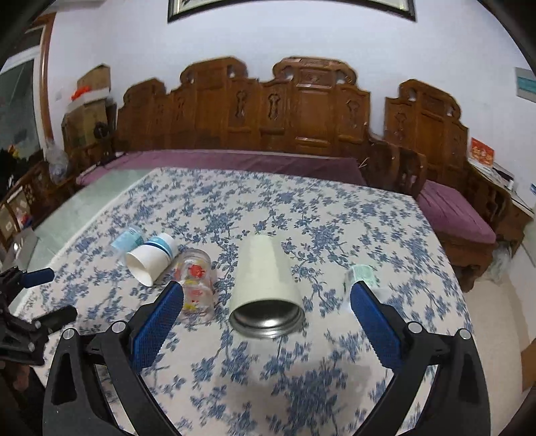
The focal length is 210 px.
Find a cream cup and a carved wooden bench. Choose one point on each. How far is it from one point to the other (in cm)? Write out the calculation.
Cream cup: at (265, 285), depth ≈ 21.9 cm
Carved wooden bench: at (302, 117), depth ≈ 112.9 cm
Difference in the image plane ≈ 76.0 cm
Depth difference = 112.9 - 21.9 = 91.0 cm
Total distance = √(difference in the image plane² + depth difference²) = √(76.0² + 91.0²) = 118.6 cm
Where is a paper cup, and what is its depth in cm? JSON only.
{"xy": [150, 260], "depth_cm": 28.9}
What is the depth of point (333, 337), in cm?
24.5
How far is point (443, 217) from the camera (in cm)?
63.6
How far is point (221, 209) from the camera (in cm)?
50.0
